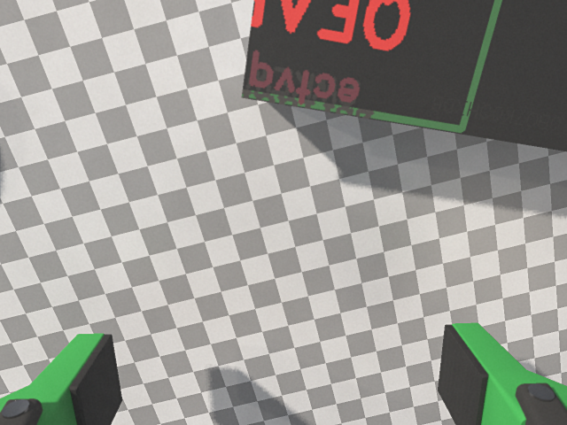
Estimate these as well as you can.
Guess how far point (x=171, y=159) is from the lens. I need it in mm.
121
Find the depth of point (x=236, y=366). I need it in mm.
142
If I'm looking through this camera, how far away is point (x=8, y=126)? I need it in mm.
116
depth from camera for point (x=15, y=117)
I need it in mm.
116
